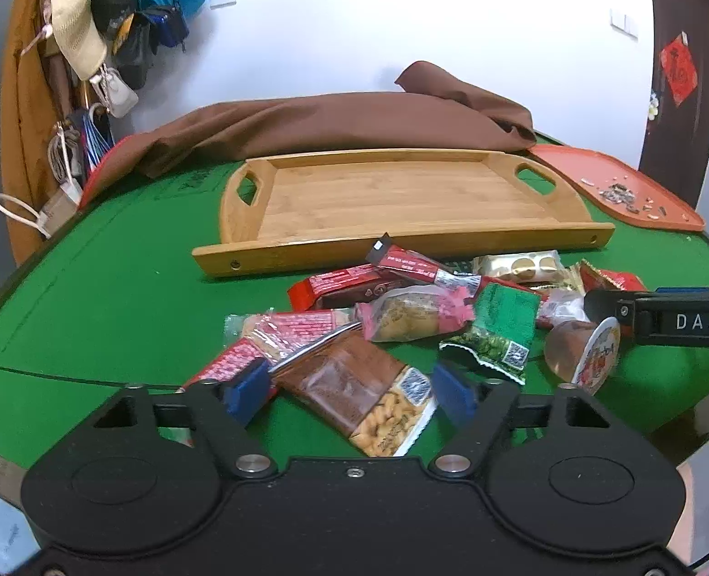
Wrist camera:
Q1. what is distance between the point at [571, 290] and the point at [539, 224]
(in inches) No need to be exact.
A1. 3 inches

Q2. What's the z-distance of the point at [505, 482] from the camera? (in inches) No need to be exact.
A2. 2 inches

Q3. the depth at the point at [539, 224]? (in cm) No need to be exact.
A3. 25 centimeters

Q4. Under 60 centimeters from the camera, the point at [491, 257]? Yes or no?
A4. Yes

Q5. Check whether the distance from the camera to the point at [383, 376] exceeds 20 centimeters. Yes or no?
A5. No

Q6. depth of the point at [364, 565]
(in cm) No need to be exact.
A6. 4 centimeters

